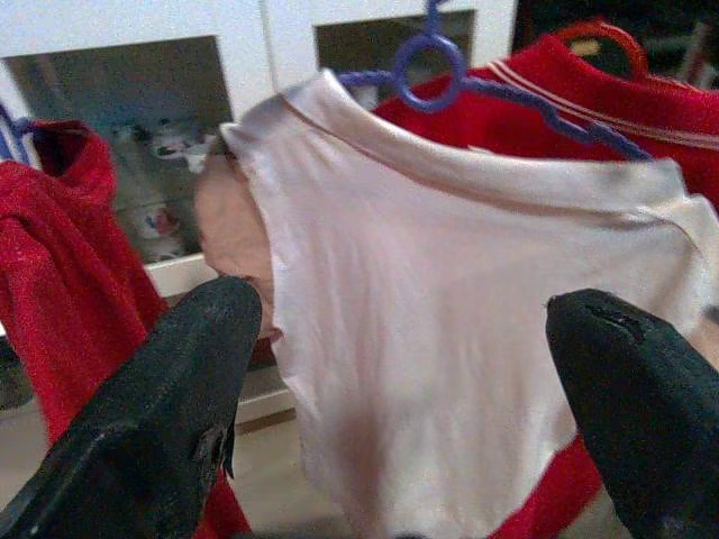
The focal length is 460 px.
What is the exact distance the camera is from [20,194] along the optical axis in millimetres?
154

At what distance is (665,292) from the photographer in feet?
0.85

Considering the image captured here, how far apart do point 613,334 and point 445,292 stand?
0.805 ft

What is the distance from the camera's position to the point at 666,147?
0.29 m

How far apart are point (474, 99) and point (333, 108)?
111 mm

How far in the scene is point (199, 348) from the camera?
0.07m

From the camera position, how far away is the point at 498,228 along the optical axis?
0.923 ft

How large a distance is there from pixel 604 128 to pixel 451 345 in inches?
7.00

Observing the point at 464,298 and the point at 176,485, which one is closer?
the point at 176,485

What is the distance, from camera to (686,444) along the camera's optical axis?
2.40 inches

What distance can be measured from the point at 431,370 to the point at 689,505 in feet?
0.96

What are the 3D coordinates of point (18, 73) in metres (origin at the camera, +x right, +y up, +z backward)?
(-0.370, 0.211, -0.488)

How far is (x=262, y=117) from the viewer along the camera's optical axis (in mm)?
314

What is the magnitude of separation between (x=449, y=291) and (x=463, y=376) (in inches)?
2.70

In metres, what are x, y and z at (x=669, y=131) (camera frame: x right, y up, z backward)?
(0.192, 0.087, -0.284)

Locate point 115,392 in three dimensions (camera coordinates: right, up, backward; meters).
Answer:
(-0.034, -0.017, -0.063)

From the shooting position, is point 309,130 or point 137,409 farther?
point 309,130

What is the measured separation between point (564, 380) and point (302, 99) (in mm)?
246

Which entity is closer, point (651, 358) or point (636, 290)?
point (651, 358)

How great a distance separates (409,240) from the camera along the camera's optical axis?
31.9 cm

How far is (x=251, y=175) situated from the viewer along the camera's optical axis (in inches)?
13.66
